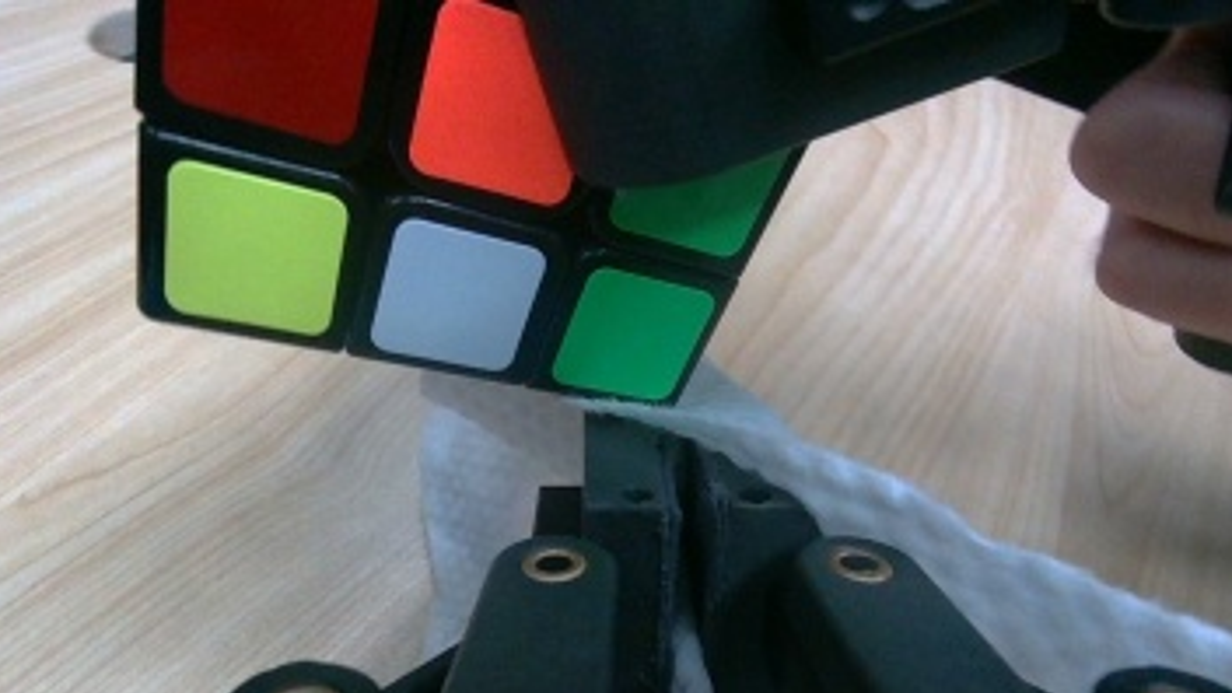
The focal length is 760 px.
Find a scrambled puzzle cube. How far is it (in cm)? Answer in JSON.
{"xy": [372, 218], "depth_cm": 6.8}
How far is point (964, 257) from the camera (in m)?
0.28
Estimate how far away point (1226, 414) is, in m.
0.24
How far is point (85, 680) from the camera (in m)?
0.15
